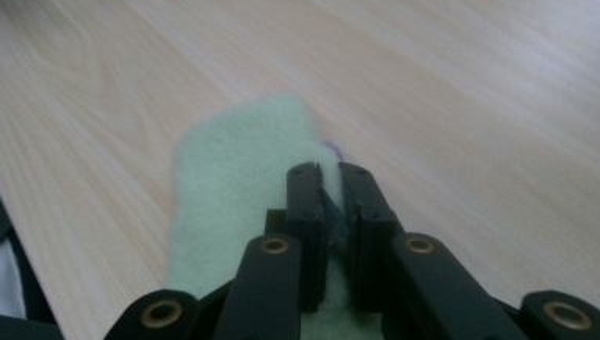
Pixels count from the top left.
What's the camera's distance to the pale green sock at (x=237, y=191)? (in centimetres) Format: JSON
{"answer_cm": 12.4}
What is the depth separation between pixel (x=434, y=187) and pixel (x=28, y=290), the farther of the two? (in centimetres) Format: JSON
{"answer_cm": 7.7}
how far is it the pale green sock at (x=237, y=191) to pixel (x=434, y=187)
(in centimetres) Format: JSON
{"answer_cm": 7.8}
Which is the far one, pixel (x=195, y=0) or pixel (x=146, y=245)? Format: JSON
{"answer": "pixel (x=195, y=0)"}
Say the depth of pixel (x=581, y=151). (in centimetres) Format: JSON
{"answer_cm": 14.1}
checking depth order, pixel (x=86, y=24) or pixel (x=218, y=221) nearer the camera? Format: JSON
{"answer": "pixel (x=218, y=221)"}
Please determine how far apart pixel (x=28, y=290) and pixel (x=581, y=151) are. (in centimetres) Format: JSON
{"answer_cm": 31.1}
